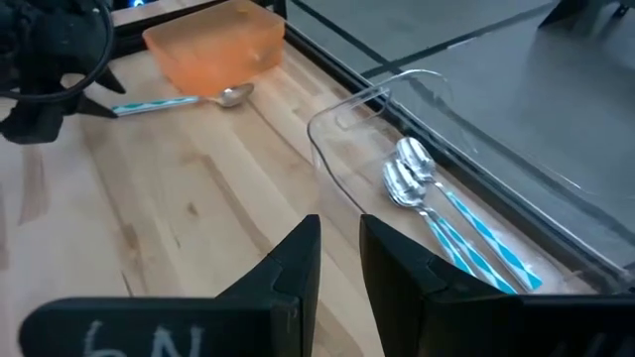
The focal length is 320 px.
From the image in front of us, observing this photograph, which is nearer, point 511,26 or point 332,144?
point 332,144

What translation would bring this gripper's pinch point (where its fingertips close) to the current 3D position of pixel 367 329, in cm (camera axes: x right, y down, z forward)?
(3.5, 11.5, 16.9)

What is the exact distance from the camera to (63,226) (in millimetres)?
340

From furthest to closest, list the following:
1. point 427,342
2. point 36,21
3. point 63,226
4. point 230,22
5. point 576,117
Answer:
point 576,117 → point 230,22 → point 63,226 → point 36,21 → point 427,342

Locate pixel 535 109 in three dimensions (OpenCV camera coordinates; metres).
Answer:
(1.235, -0.372, 1.792)

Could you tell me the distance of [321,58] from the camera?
0.525 m

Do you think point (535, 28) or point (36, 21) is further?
point (535, 28)

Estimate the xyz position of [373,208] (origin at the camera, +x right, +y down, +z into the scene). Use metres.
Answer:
(0.064, 0.036, 0.357)

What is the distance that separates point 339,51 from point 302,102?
186.4cm

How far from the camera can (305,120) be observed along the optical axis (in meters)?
0.449

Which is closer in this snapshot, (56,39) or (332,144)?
(56,39)

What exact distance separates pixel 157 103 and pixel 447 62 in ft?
6.724

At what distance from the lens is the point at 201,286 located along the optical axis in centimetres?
30.1

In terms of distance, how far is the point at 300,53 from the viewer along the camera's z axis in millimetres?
559

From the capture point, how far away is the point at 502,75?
1.994 meters

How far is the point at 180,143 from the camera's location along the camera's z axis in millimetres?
419

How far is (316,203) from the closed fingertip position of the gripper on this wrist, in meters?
0.252

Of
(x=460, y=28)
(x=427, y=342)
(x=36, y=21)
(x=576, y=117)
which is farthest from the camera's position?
(x=460, y=28)

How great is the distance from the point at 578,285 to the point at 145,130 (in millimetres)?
522

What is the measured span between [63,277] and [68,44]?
223 millimetres

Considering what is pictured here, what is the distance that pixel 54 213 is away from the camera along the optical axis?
1.148 ft

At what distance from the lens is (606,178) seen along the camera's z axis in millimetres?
1475

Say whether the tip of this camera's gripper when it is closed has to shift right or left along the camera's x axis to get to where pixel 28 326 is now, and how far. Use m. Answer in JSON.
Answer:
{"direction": "left", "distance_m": 0.041}

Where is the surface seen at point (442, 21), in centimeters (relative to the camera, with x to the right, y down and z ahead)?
(96.6, -117.9, 244.1)

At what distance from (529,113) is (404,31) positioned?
1061mm

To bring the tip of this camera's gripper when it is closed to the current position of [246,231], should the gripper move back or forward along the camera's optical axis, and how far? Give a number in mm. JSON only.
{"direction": "forward", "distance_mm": 229}

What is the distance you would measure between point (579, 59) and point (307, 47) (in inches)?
95.52
